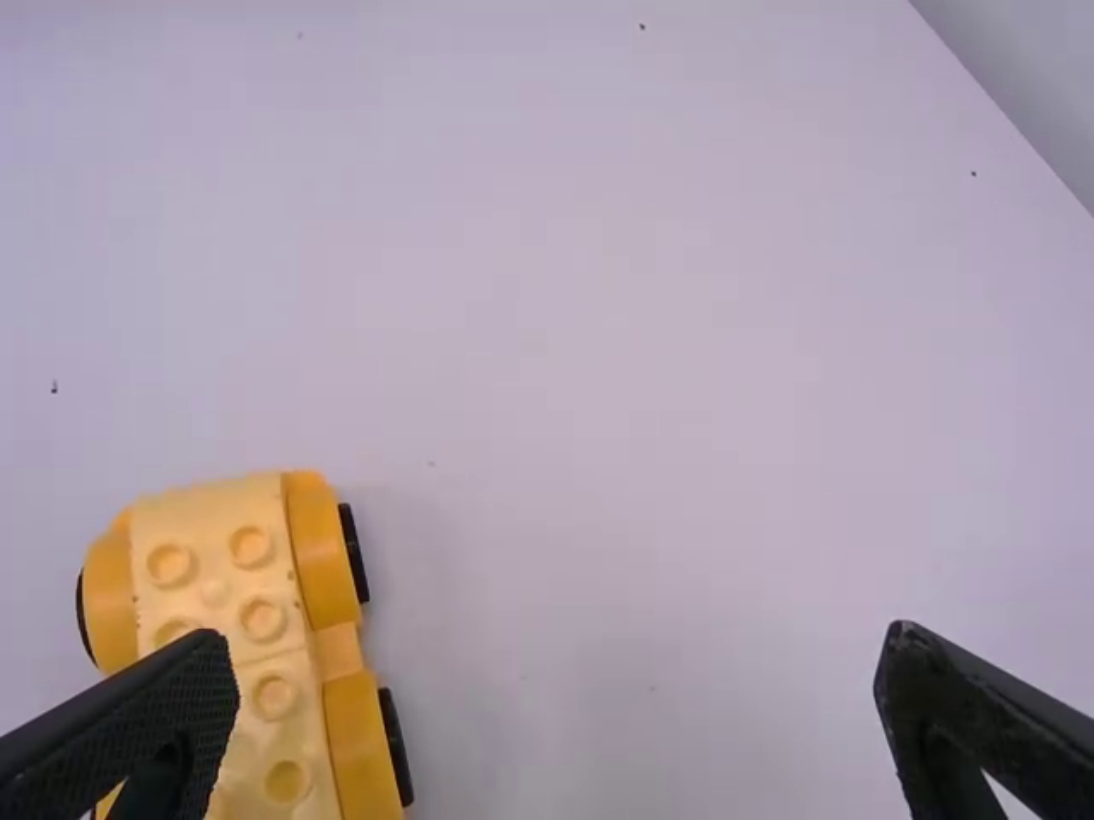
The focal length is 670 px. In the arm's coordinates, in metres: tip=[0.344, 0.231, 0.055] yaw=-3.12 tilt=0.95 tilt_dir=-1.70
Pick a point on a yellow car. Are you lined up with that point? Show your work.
Yellow car: pixel (264, 566)
Spot straight below the gripper: (483, 712)
Error right in the image ≈ -0.052 m
Error up in the image ≈ 0.025 m
Image right, in the arm's axes = (cos(yaw), sin(yaw)) = (cos(-3.12), sin(-3.12)) = (-1.000, -0.022)
Image up, in the arm's axes = (-sin(yaw), cos(yaw)) = (0.022, -1.000)
Move = error right · image right + error up · image up = -0.052 · (-1.000, -0.022) + 0.025 · (0.022, -1.000) = (0.053, -0.024) m
New position = tip + move = (0.344, 0.231) + (0.053, -0.024) = (0.397, 0.207) m
Length of the move = √(0.053² + (-0.024)²) = 0.058 m
Lined up (within 0.02 m)? 0.058 ≥ 0.02, so no
